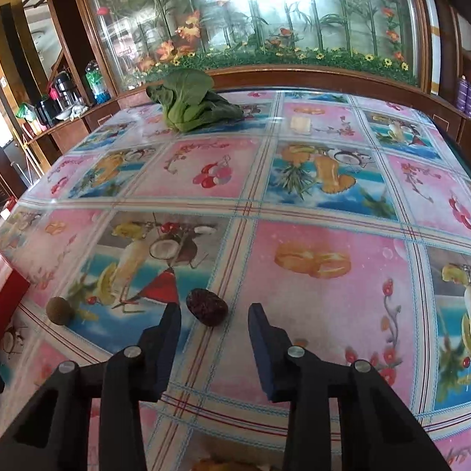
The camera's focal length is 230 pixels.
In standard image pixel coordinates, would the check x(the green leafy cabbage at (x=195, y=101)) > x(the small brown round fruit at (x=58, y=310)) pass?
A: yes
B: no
A
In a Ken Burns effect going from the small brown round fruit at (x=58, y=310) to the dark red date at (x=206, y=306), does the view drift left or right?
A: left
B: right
B
